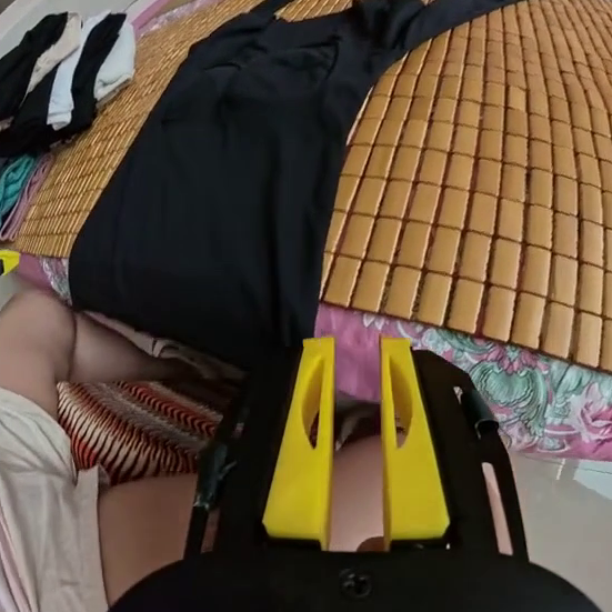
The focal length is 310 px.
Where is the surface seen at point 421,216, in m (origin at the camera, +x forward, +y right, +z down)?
(0.274, 0.105, -0.086)

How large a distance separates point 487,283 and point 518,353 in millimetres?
66

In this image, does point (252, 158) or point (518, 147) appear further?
point (252, 158)

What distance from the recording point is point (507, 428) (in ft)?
0.73

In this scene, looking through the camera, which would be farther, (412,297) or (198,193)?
(198,193)

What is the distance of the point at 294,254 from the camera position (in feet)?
0.98

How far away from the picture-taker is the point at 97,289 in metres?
0.45

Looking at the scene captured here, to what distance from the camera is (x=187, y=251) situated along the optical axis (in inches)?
14.43

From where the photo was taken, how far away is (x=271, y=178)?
34.4 centimetres

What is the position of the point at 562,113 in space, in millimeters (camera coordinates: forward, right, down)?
(250, 289, -242)

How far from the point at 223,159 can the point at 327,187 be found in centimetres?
16.3

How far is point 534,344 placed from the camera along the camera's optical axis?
207mm

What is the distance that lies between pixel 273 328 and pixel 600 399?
12.11 inches

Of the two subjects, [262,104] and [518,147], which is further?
[262,104]

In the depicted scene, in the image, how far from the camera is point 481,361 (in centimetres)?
22.7

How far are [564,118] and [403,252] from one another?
275 millimetres

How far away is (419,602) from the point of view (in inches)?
1.32

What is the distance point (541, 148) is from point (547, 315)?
0.19 m

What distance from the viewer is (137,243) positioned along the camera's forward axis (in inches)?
16.05

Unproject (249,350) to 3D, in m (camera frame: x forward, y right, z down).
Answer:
(0.317, -0.059, 0.044)

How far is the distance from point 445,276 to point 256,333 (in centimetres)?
18.8
